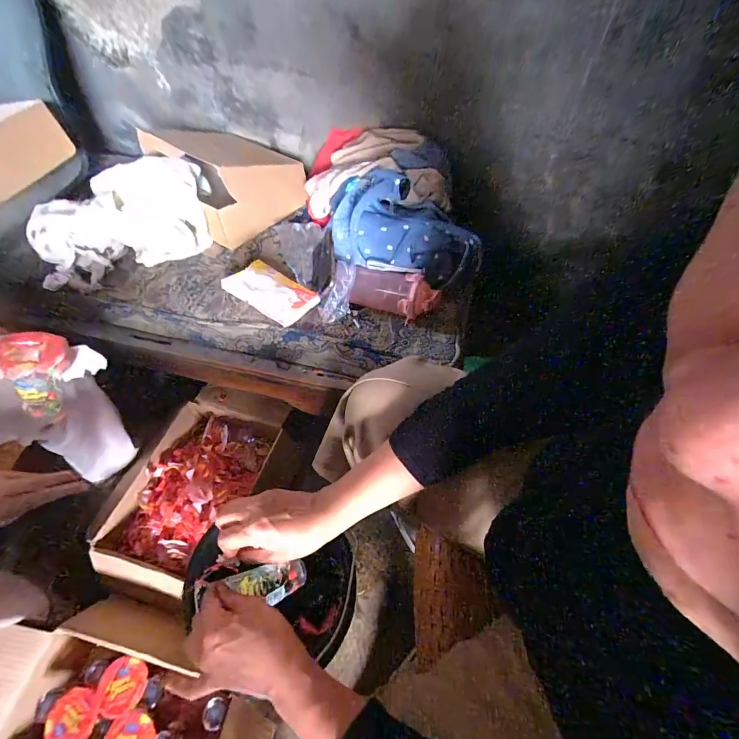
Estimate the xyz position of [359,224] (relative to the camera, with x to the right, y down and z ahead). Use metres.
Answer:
(-0.020, -0.284, 0.707)

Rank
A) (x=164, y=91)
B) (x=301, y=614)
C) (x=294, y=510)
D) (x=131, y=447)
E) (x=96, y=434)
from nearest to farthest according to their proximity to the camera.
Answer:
(x=294, y=510)
(x=301, y=614)
(x=96, y=434)
(x=131, y=447)
(x=164, y=91)

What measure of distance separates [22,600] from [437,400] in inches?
30.68

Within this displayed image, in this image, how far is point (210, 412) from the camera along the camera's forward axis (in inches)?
33.34

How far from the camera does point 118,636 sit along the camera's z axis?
618mm

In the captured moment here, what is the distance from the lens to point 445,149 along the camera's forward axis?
730mm

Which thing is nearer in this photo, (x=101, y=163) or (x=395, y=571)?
(x=395, y=571)

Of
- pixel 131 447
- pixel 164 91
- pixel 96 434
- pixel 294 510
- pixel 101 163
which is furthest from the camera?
pixel 101 163

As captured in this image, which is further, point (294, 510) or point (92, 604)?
point (92, 604)

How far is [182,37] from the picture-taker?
0.741m

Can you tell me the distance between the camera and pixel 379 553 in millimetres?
798

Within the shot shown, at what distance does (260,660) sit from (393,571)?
519 millimetres

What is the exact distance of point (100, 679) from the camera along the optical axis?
58.0cm

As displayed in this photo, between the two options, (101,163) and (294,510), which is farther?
(101,163)

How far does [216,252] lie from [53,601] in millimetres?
732

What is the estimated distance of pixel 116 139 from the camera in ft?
3.179

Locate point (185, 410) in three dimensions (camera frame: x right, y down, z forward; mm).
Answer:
(-427, 96, 834)

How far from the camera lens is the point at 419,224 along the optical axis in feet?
2.315

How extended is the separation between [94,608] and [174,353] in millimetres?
489

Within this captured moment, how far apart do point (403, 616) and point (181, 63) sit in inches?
49.91

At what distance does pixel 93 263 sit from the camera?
719mm

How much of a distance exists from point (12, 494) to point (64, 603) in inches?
13.89

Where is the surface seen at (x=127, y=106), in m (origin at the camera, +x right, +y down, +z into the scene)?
(-0.612, -0.665, 0.911)
